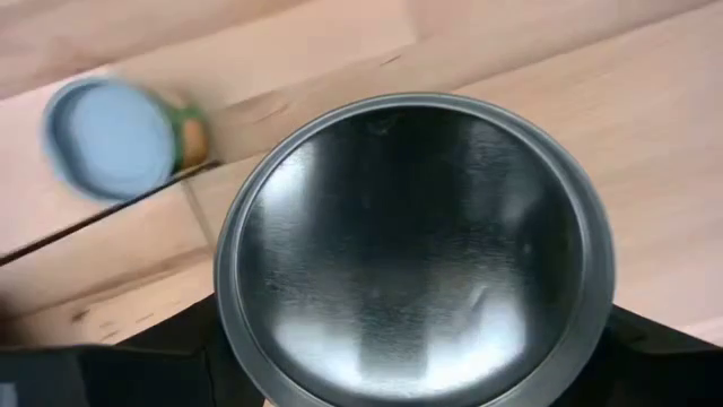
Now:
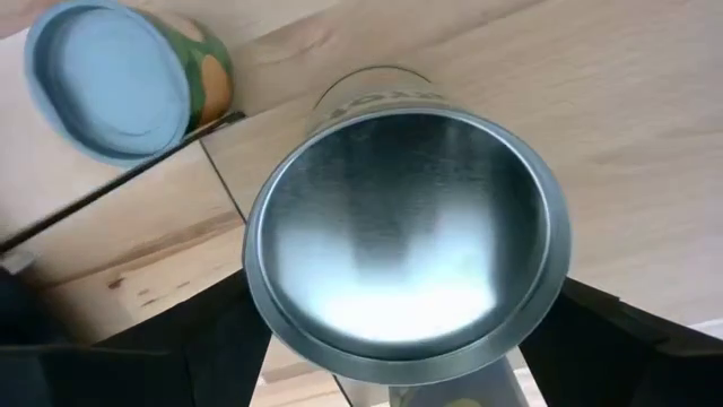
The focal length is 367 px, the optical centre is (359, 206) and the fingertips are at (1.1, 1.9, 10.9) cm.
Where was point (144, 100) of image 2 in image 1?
[136, 151]
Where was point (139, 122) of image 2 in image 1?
[130, 169]
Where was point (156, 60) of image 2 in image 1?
[147, 123]
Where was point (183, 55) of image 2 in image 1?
[171, 118]
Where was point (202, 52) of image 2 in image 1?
[185, 116]
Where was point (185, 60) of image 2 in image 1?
[172, 122]
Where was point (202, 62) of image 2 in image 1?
[185, 124]
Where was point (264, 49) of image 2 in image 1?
[237, 113]
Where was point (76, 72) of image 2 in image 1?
[82, 133]
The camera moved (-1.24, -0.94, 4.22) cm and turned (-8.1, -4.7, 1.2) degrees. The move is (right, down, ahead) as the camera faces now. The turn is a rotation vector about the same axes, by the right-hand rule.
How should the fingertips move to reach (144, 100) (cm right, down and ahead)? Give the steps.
In image 1: (136, 151)
Lens distortion: small
With the camera's turn undone = (136, 151) rotated by (8.1, 4.7, -1.2) degrees = (168, 105)
Parallax in x = 168 - 144 = 24 px
Pixels from centre = 168 - 359 = -191 px
Depth = (focal length * move right - pixels from centre * move ahead) / parallax = (367 * (-1.24) - (-191) * 4.22) / 24 = (-455.08 - (-806.02)) / 24 = 350.94 / 24 = 14.6 cm
Right of the camera: about -8.7 cm
Down from the camera: about -4.3 cm
From the fingertips = (right, down, depth) - fingertips = (-8.7, -4.3, 14.6) - (1.1, 1.9, 10.9) = (-9.8, -6.2, 3.7) cm
Between the fingers? no
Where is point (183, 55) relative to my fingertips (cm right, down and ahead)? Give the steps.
In image 1: (171, 118)
Lens distortion: small
With the camera's turn undone = (171, 118) rotated by (8.1, 4.7, -1.2) degrees = (198, 69)
Parallax in x = 198 - 183 = 15 px
Pixels from centre = 198 - 359 = -161 px
Depth = (focal length * move right - pixels from centre * move ahead) / parallax = (367 * (-1.24) - (-161) * 4.22) / 15 = (-455.08 - (-679.42)) / 15 = 224.34 / 15 = 15.0 cm
Right of the camera = (x - centre x) * depth / focal length = (183 - 359) * 15.0 / 367 = -7.2 cm
Down from the camera = (y - centre y) * depth / focal length = (55 - 206) * 15.0 / 367 = -6.2 cm
From the fingertips = (right, down, depth) - fingertips = (-7.2, -6.2, 15.0) - (1.1, 1.9, 10.9) = (-8.3, -8.1, 4.1) cm
Between the fingers? no
